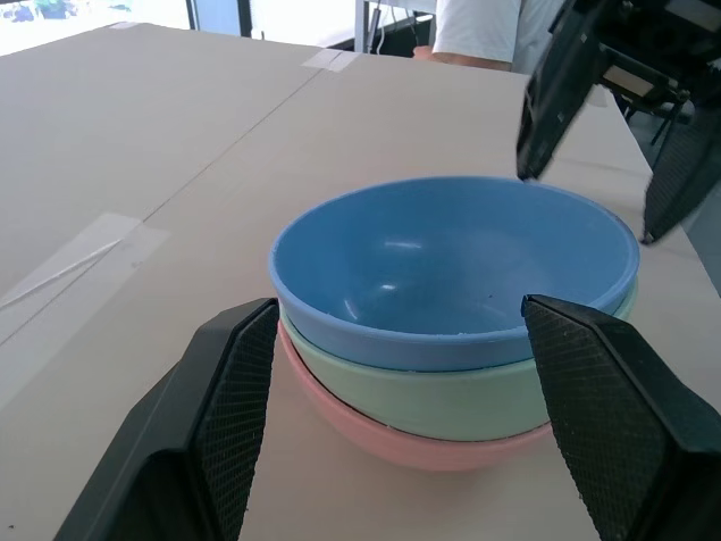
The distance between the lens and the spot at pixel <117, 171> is 0.372m.
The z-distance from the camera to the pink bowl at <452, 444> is 0.141m.
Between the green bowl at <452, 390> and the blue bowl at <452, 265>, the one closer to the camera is the green bowl.
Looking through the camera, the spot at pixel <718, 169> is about 0.151m away.
